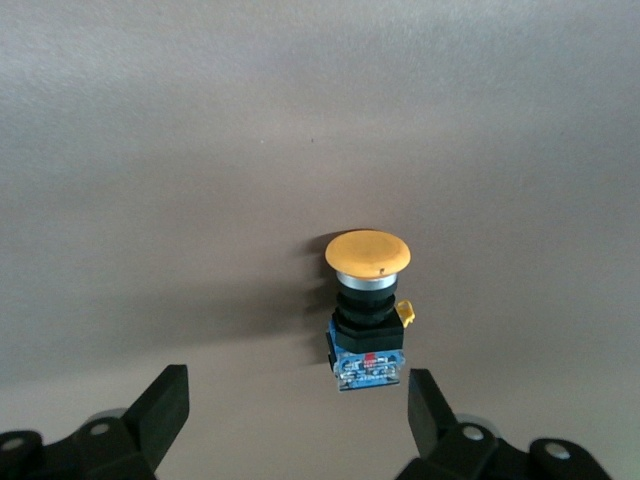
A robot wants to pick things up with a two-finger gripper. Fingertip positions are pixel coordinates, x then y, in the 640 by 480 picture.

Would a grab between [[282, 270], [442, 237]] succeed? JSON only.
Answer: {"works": true}

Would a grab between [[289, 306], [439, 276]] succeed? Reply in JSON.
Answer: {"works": true}

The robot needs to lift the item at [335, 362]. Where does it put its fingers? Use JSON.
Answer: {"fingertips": [[305, 310], [425, 297]]}

